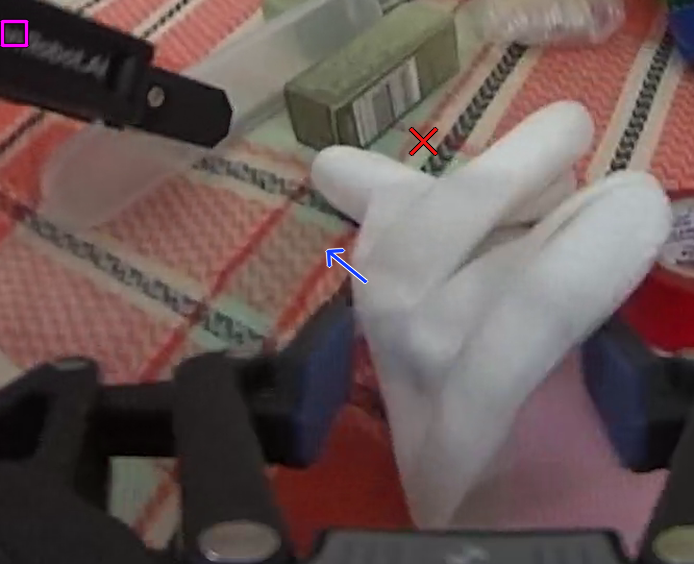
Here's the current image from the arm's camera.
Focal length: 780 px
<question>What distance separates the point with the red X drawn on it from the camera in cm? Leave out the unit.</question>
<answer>24.0</answer>
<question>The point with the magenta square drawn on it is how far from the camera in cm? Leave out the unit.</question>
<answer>13.2</answer>
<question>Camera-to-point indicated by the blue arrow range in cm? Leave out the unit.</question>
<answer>21.6</answer>
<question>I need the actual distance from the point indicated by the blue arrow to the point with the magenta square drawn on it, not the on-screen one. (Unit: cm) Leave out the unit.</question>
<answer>10.8</answer>
